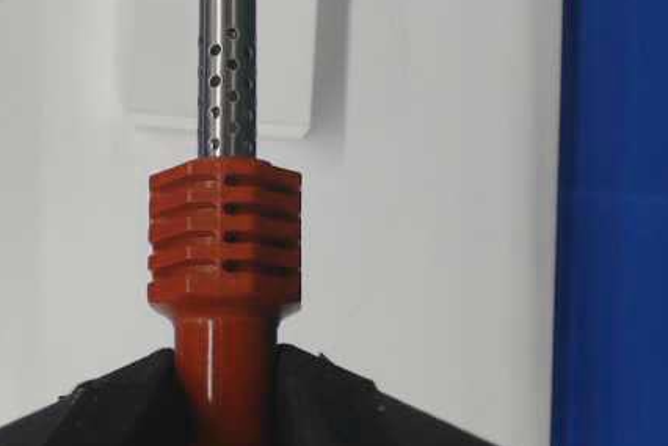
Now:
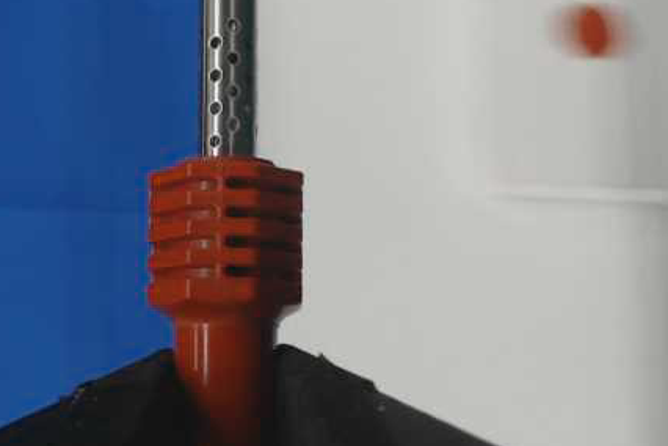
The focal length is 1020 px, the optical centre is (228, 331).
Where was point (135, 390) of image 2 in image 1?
on the gripper
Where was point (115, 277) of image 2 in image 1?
out of view
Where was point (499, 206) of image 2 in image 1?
[115, 139]
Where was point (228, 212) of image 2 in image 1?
moved
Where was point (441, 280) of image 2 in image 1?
[54, 214]
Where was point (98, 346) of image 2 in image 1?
out of view
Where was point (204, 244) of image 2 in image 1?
moved
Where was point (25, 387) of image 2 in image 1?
out of view
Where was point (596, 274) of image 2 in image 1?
hidden
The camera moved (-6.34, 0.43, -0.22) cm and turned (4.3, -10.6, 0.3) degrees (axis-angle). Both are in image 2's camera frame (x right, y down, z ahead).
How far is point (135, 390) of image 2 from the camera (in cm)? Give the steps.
In image 1: it moves with the camera, so can't triangulate
Depth ≈ 12.6 cm
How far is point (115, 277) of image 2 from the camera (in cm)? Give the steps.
In image 1: out of view, so can't triangulate
Depth ≈ 33.9 cm
